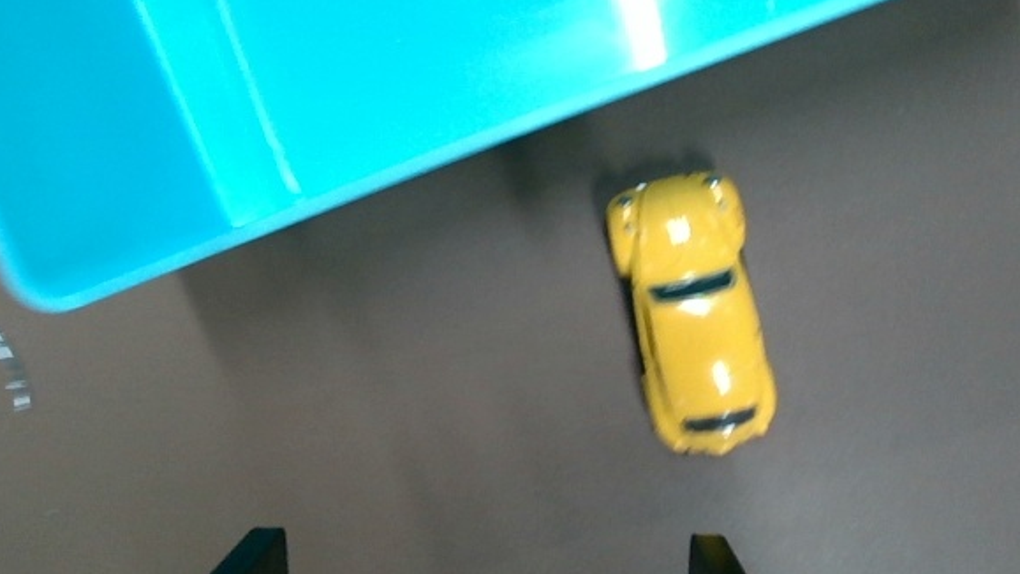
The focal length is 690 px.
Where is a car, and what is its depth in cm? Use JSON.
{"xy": [696, 312], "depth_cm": 23.7}
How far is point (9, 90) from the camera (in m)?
0.198
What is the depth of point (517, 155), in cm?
26.3
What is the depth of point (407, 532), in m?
0.300
